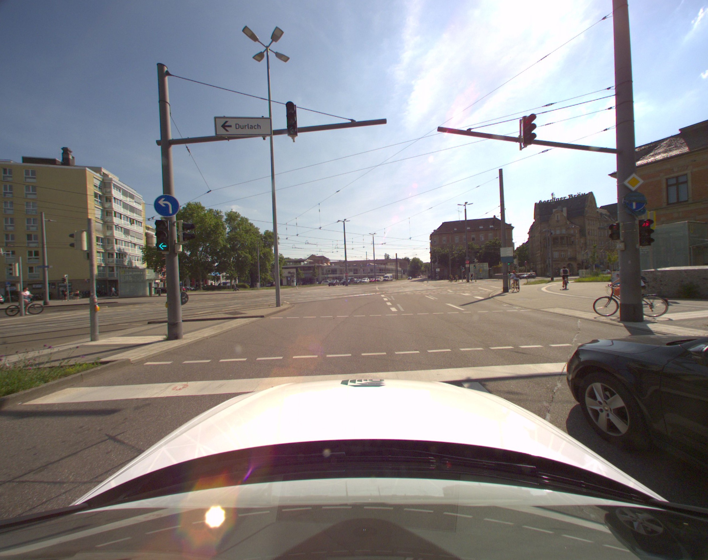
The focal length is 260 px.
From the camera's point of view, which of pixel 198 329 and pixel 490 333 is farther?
pixel 198 329

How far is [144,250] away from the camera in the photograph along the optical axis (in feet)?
178

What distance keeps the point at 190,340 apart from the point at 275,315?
483cm

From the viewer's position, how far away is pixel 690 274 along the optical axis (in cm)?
1206

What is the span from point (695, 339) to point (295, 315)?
11.3 m

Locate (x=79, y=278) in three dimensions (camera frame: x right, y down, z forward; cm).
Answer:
(-4909, 5, 4654)

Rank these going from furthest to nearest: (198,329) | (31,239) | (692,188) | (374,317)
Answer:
1. (31,239)
2. (692,188)
3. (374,317)
4. (198,329)

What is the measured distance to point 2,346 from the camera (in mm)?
7420

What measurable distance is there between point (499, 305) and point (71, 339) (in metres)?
17.7

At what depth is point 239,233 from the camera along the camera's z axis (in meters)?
63.3

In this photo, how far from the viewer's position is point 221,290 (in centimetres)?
5326

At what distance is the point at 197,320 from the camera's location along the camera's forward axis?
10804 millimetres

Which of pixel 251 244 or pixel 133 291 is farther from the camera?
pixel 251 244

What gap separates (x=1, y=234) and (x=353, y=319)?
68165mm

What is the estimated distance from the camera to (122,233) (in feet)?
180

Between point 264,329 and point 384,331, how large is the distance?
3.73 m

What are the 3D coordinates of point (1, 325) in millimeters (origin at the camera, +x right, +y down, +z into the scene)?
(-16528, 2145, 12261)

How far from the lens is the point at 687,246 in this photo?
17107mm

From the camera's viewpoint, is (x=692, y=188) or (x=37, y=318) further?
(x=692, y=188)

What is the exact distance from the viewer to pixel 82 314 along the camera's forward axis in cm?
1637

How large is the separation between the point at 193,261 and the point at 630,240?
67824 millimetres

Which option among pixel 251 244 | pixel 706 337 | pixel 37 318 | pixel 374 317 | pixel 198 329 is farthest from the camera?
pixel 251 244

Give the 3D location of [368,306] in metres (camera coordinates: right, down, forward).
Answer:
(0.51, 1.57, 14.86)
